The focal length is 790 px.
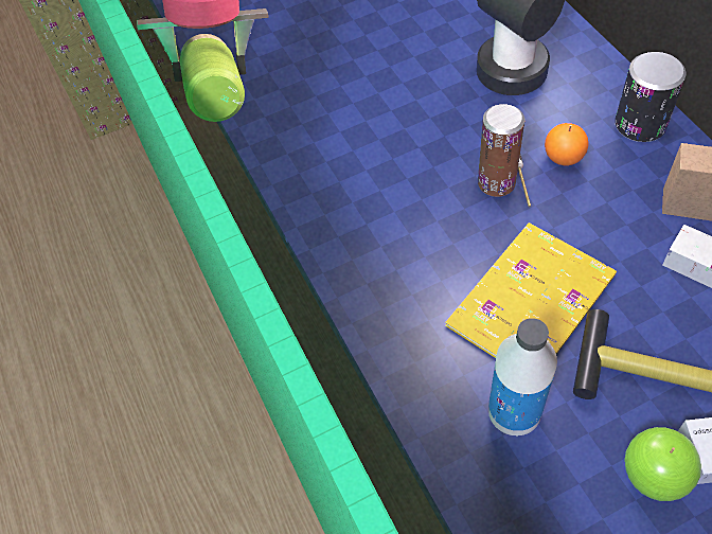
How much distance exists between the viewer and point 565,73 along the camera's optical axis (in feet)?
4.03

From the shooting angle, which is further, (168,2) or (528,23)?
(528,23)

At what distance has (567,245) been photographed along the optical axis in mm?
1041

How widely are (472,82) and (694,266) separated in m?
0.45

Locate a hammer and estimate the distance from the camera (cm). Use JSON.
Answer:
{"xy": [681, 374], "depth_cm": 91.3}

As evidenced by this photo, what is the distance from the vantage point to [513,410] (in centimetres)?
85.6

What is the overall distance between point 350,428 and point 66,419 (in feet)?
2.04

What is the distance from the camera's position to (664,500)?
0.83 meters

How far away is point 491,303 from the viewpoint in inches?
39.40

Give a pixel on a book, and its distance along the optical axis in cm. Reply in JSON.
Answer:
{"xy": [531, 290], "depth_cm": 100.7}

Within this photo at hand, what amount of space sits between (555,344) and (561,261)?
0.12m

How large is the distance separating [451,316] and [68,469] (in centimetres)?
104.8

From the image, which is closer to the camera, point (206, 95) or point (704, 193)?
point (206, 95)

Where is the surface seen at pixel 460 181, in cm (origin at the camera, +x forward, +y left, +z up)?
(112.6, -14.9, 12.2)

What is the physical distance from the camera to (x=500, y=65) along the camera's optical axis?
1.20m

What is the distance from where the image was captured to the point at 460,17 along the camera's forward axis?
1.32m

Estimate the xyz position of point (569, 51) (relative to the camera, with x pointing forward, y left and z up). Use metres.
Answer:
(1.256, -0.340, 0.344)

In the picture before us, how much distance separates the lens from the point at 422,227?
3.564 feet

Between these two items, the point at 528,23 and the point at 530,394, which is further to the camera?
the point at 528,23
